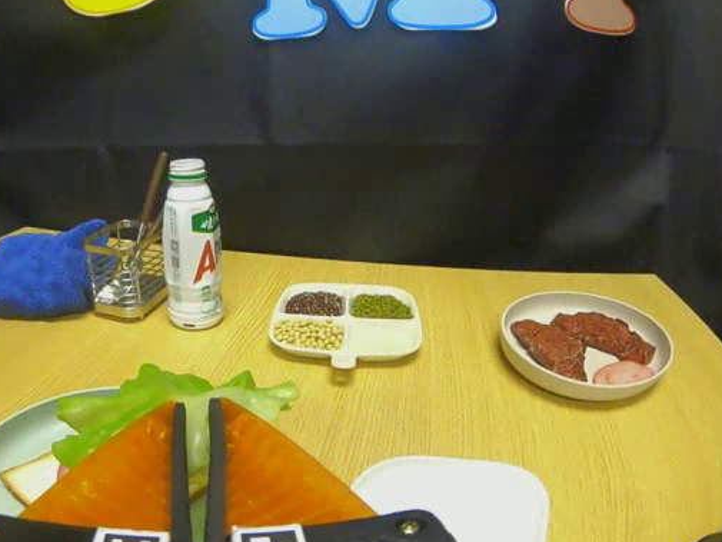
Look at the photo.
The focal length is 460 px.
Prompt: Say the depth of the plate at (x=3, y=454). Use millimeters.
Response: 227 millimetres

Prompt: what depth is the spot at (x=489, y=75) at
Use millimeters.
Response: 581 millimetres

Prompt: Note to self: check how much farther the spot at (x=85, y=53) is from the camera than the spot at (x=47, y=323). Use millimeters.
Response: 155 millimetres

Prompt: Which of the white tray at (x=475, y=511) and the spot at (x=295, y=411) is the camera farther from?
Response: the spot at (x=295, y=411)

